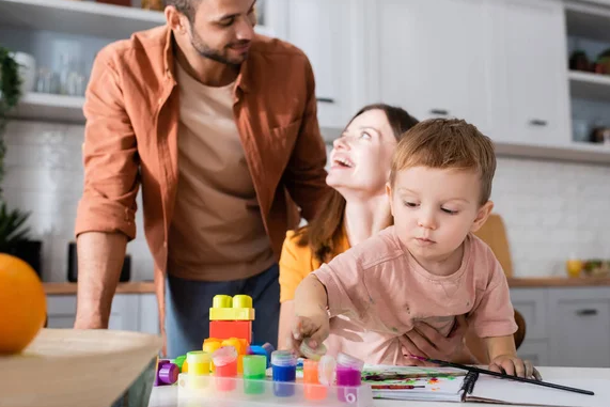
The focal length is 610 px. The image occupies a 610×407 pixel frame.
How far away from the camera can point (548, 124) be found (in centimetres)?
375

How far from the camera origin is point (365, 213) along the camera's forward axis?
4.54 feet

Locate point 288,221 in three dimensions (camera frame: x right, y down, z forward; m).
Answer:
(-0.05, 0.06, 1.94)

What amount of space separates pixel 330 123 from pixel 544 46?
161 centimetres

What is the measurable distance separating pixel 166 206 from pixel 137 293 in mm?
1003

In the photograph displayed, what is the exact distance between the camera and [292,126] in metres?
1.88

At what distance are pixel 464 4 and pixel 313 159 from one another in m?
2.15

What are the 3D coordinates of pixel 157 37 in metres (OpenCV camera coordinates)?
(-0.46, -0.51, 1.88)

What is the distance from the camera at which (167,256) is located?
179cm

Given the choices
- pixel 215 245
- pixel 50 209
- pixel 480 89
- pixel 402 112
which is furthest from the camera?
pixel 480 89

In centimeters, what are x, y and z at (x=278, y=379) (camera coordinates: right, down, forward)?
(-3, 21, 72)

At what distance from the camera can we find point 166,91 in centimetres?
176

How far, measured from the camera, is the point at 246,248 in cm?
192

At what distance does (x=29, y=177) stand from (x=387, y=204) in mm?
2213

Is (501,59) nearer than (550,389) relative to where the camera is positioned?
No

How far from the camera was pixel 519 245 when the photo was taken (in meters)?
4.02

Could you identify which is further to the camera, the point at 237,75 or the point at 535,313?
the point at 535,313

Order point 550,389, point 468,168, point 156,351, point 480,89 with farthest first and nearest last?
point 480,89 > point 468,168 > point 550,389 > point 156,351

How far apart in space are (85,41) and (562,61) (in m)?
2.87

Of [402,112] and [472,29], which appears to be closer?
[402,112]

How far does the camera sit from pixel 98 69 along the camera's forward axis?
1.80 m

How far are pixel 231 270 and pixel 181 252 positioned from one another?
16cm

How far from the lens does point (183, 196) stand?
1857mm
